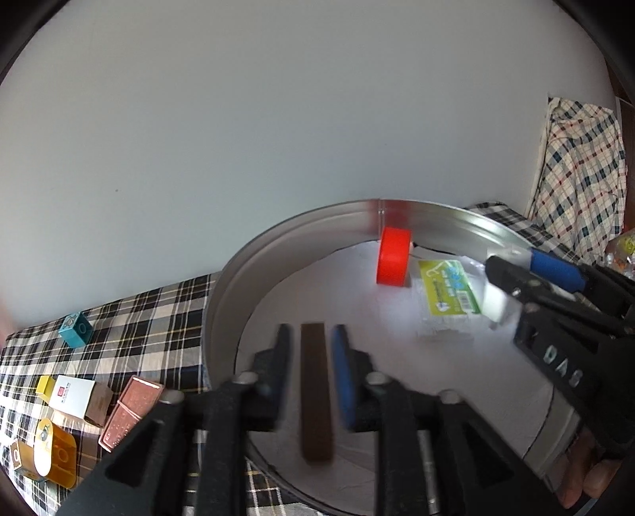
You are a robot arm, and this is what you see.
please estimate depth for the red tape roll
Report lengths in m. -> 0.189 meters
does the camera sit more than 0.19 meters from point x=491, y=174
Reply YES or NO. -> YES
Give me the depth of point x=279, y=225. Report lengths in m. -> 0.209 meters
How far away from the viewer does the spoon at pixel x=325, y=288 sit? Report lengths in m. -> no spoon visible
